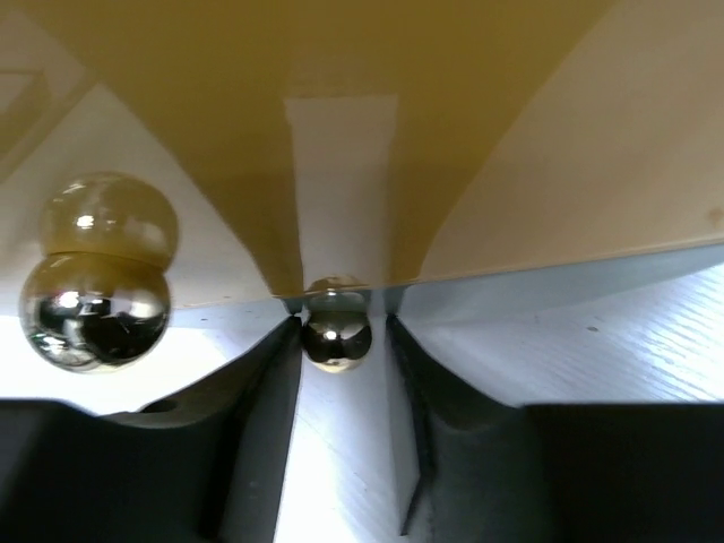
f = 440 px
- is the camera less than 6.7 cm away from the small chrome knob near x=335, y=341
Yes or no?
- no
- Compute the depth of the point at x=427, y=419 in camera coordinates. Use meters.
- Around 0.069 m.
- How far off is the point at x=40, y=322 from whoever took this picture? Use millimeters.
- It's roughly 72 mm from the lens.
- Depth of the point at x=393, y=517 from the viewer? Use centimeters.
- About 18.0 cm from the camera.
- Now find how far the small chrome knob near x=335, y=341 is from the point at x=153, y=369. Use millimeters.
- About 186 mm apart.
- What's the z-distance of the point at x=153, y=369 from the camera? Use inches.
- Estimated at 10.7 in.
